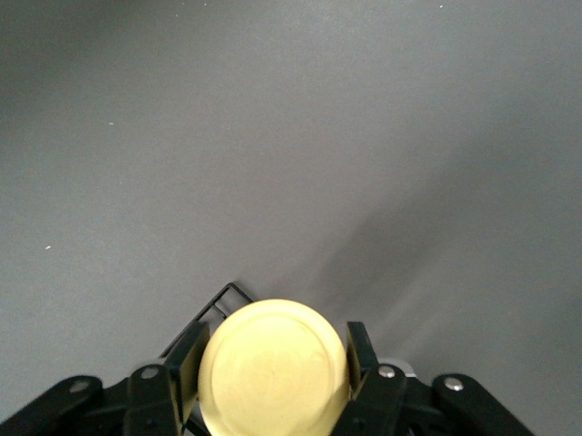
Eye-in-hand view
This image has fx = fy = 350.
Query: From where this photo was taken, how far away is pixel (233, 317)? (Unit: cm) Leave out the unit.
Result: 14.4
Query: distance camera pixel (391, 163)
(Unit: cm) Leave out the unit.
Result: 35.1
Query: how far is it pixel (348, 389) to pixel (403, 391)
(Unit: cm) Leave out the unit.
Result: 3.6
